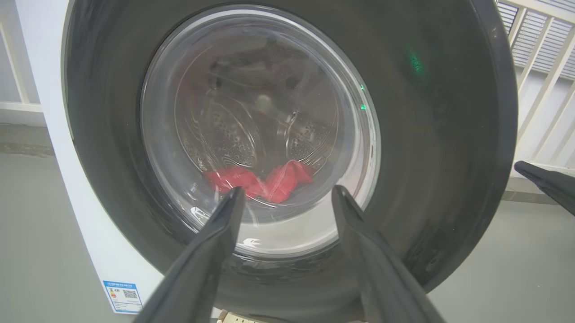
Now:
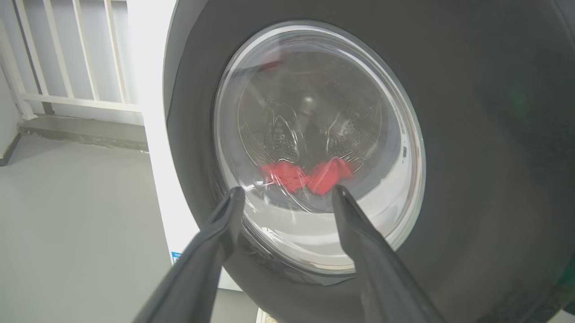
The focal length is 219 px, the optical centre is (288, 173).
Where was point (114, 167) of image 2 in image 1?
[44, 180]
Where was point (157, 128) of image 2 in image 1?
[63, 132]
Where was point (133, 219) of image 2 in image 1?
[64, 241]
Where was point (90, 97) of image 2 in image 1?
[17, 99]
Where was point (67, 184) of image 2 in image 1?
out of view
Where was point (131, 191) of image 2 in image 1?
[64, 207]
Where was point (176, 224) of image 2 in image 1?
[104, 249]
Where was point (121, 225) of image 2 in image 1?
[49, 250]
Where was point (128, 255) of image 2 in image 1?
[55, 286]
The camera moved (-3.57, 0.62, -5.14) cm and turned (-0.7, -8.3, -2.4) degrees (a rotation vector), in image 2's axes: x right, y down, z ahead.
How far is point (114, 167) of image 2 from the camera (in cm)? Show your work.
In image 1: (44, 180)
Lens distortion: too large to triangulate
Estimated depth ≈ 112.9 cm
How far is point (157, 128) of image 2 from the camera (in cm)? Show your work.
In image 1: (63, 132)
Lens distortion: too large to triangulate
Estimated depth ≈ 39.5 cm
